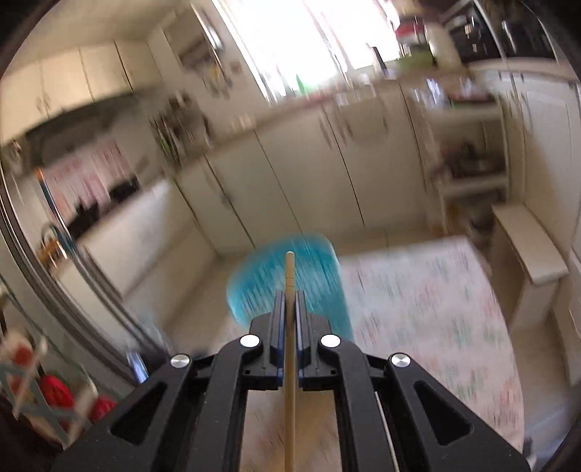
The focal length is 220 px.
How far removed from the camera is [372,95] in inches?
26.41

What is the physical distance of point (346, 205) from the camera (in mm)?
1144

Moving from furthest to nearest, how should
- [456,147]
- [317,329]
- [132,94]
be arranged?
[132,94] > [456,147] > [317,329]

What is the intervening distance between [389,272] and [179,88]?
2.06 meters

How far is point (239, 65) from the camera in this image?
48.98 inches

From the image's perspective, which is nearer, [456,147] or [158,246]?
[456,147]

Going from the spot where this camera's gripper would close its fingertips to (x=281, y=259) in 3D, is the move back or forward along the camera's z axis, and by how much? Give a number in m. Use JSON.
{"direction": "forward", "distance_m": 0.155}

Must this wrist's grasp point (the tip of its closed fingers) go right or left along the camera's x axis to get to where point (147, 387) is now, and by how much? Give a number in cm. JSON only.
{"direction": "left", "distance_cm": 4.6}

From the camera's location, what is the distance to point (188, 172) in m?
1.29

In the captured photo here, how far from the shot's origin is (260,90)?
134.7 centimetres

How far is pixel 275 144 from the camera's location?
1.05 metres

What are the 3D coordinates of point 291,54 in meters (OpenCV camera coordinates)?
(0.006, -1.327, 1.154)

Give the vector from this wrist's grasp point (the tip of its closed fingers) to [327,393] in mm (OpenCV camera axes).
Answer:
(48, 166, 119)

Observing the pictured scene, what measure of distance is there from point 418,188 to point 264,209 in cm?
86.4

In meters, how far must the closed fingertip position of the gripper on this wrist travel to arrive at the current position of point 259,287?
0.14

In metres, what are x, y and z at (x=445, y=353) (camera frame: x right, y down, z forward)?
(0.204, 0.145, 0.214)

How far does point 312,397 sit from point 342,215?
103.5cm

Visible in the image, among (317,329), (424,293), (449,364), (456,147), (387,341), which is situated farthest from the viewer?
(456,147)

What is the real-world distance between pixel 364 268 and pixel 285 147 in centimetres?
83.7

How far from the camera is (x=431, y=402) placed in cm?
4.5

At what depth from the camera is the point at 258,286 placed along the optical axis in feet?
0.86

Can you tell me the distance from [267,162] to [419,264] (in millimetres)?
963

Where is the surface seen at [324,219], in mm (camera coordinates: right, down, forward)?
(189, -131, 1241)

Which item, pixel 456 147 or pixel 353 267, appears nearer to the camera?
pixel 353 267

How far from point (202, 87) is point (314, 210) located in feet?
4.54

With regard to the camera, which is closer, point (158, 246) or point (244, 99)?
point (158, 246)

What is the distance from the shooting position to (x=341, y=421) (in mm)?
48
